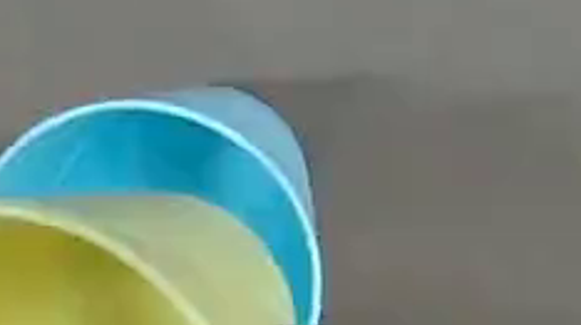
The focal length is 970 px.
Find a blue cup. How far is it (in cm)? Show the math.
Pixel: (93, 140)
Edges: (42, 119), (313, 223)
Apparent span = sqrt((313 - 42)**2 + (223 - 119)**2) = 290 px
Physical span ~ 7.0 cm
Depth = focal length * physical span / apparent span = 970 * 7.0 / 290 = 23.4 cm
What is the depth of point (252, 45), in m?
0.280
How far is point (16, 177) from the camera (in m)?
0.223
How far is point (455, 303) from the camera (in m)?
0.284
